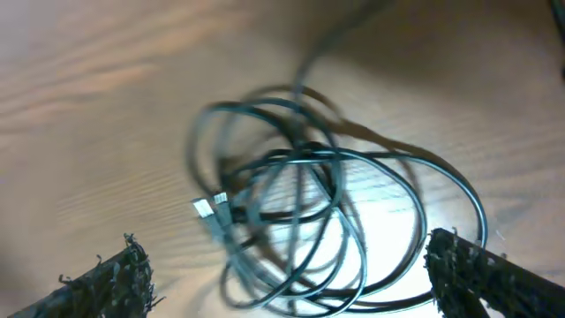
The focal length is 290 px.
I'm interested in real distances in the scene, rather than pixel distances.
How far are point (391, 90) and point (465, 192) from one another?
8.1 centimetres

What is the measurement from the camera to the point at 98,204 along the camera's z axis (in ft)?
0.900

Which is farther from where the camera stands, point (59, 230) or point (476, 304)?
point (59, 230)

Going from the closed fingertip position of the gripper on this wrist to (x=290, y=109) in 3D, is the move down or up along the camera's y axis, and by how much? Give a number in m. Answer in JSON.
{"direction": "up", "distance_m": 0.070}

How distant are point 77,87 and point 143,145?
8.6 centimetres

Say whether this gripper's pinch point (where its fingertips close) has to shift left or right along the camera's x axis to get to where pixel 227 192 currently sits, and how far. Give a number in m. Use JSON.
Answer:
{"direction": "left", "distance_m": 0.043}

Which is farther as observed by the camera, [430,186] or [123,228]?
[123,228]

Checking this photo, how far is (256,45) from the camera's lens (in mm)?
206

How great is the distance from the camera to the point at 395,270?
0.206 meters

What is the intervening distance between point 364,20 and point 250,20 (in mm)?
79

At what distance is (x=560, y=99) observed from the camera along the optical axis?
0.163m

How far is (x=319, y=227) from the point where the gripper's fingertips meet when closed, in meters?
0.127

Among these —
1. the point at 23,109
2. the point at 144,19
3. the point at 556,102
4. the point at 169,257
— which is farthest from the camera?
the point at 23,109

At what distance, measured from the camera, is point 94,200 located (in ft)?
0.903

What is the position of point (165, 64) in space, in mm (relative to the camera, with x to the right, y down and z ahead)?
(-92, -75, 230)

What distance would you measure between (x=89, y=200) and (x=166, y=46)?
0.553 feet

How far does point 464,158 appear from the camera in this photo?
18.1 cm

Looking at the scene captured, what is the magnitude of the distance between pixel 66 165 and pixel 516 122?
369 mm

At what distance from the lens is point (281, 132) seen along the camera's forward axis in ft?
0.695

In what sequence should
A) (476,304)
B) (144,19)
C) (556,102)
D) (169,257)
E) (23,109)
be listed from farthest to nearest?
(23,109), (169,257), (144,19), (556,102), (476,304)

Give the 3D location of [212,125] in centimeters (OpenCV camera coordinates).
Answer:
(-5.3, -2.5, 22.7)

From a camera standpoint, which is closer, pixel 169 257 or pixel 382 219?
pixel 382 219

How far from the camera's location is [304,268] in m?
0.222

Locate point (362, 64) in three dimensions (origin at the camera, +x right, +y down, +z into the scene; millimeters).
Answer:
(55, -61, 189)

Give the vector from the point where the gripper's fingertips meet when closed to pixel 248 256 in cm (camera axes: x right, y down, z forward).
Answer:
(-2.6, 4.7, 14.3)

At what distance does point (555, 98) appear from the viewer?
0.163 meters

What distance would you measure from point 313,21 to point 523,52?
0.125m
